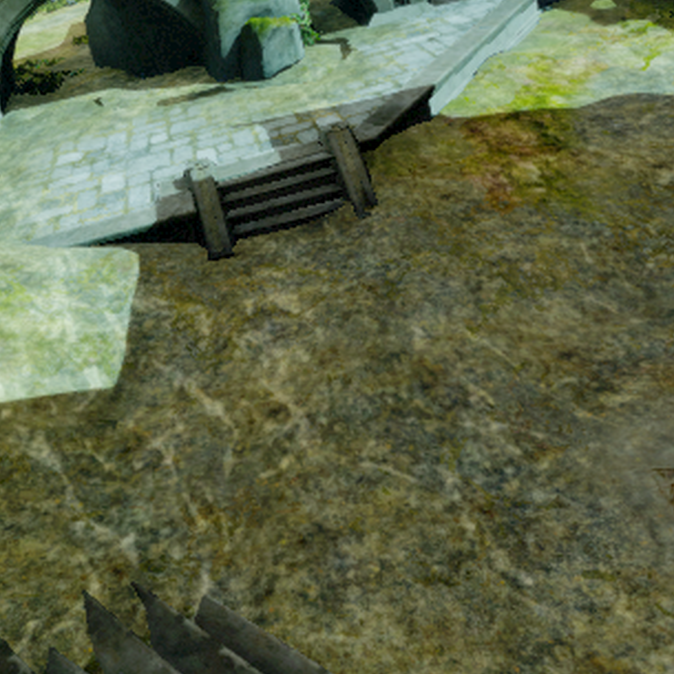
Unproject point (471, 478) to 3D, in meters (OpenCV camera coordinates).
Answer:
(1.53, 1.59, 9.51)

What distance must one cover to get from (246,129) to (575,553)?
1153cm

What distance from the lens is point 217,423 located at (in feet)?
33.9

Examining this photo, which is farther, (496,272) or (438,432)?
(496,272)

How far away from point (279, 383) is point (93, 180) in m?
7.99

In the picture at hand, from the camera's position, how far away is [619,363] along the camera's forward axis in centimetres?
1077

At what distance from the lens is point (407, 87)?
1653cm

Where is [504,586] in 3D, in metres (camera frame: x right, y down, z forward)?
(1.61, 2.42, 8.30)

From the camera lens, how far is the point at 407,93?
638 inches

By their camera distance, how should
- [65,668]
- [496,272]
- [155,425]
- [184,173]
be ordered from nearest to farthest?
[65,668]
[155,425]
[496,272]
[184,173]

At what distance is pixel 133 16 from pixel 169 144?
283 inches

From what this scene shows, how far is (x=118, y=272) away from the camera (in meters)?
12.7

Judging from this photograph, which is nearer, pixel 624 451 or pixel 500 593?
pixel 500 593

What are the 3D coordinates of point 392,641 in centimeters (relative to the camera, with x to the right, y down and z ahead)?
(44, 286, 785)

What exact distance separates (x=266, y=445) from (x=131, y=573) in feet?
7.87

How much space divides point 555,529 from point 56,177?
513 inches

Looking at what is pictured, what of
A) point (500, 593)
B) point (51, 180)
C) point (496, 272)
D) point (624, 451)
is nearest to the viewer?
point (500, 593)

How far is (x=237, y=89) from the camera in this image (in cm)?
1886

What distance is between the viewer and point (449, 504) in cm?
921

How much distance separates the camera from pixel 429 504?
30.2ft

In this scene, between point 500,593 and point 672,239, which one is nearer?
point 500,593

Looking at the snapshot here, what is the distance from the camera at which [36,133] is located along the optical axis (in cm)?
1911

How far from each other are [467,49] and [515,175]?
213 inches
